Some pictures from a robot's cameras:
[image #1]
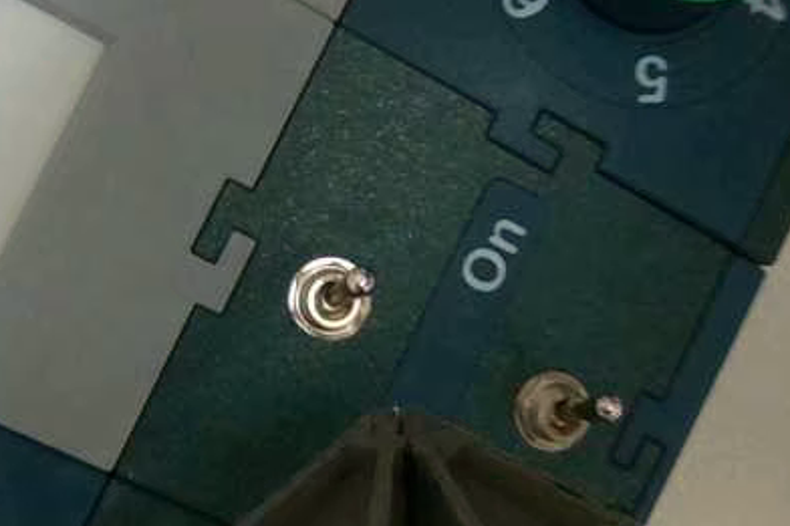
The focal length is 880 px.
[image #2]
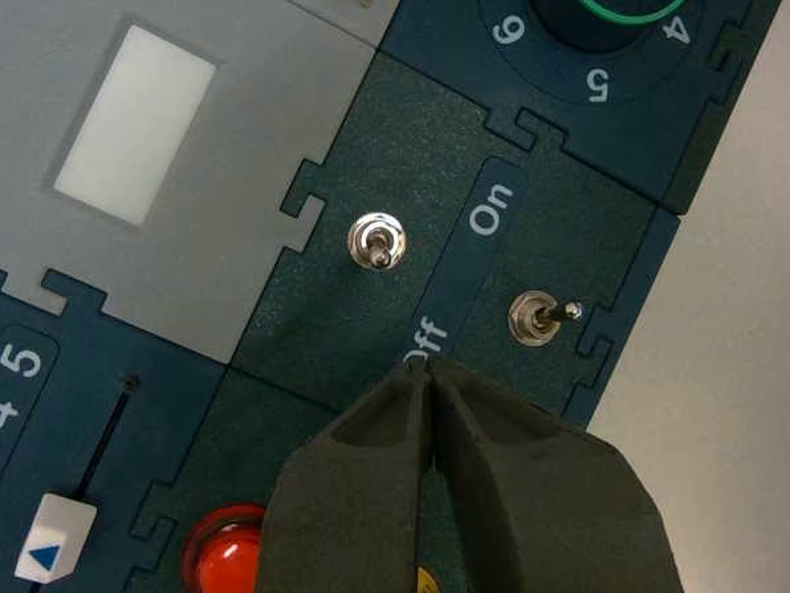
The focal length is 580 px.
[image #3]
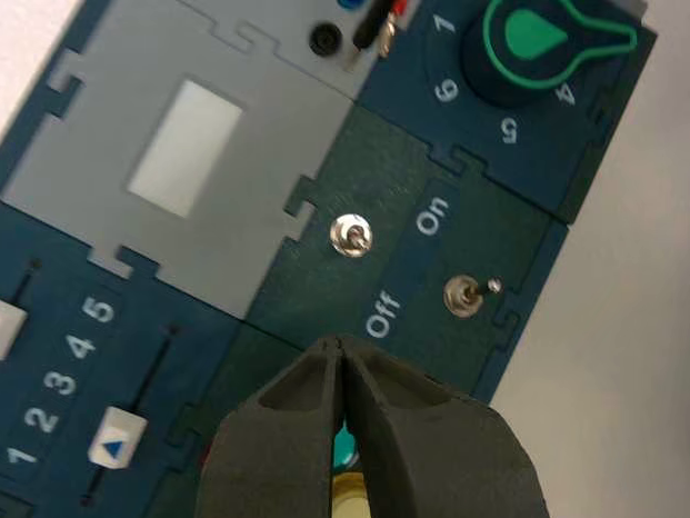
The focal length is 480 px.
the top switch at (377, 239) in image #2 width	0.017 metres.
